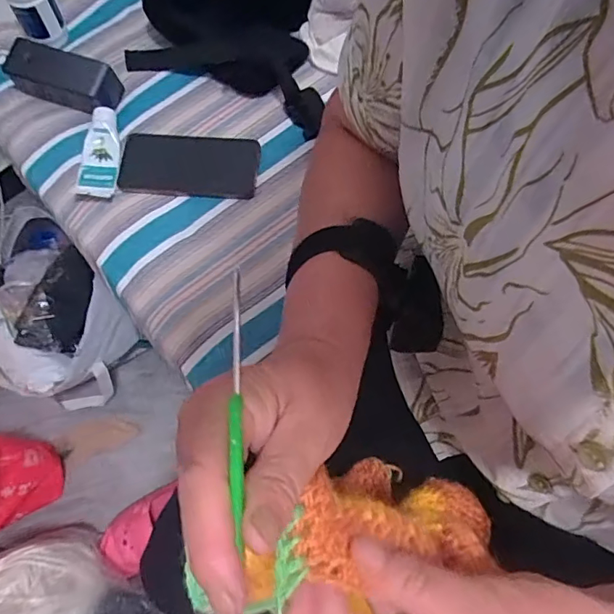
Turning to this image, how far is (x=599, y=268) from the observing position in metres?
0.191

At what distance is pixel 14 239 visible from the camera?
3.108ft

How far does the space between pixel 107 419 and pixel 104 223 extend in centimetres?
57.6

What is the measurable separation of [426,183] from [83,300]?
730 millimetres

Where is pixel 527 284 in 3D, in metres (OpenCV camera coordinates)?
(0.091, -0.009, 0.205)

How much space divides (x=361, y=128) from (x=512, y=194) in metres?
0.157

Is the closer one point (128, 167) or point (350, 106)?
point (350, 106)

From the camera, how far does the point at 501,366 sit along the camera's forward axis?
0.778 ft

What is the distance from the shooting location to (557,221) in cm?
18.9

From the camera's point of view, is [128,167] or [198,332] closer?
[198,332]

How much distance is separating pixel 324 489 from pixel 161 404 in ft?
2.876

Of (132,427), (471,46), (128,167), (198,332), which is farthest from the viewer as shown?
(132,427)

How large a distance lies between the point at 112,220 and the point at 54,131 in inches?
6.82

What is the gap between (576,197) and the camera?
18.6 centimetres

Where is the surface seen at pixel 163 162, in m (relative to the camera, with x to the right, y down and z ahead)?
(-0.173, -0.174, 0.603)

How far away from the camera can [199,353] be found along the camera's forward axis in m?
0.537

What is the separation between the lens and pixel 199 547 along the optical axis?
0.540ft

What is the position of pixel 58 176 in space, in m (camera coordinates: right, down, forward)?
(-0.310, -0.163, 0.623)

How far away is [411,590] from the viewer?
19.2 centimetres

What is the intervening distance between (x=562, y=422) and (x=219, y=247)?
0.427m

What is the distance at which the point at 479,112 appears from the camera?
21.0 centimetres

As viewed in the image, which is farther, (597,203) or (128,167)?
(128,167)

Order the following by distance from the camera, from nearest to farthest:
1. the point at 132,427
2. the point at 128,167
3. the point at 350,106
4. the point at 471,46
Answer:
the point at 471,46, the point at 350,106, the point at 128,167, the point at 132,427
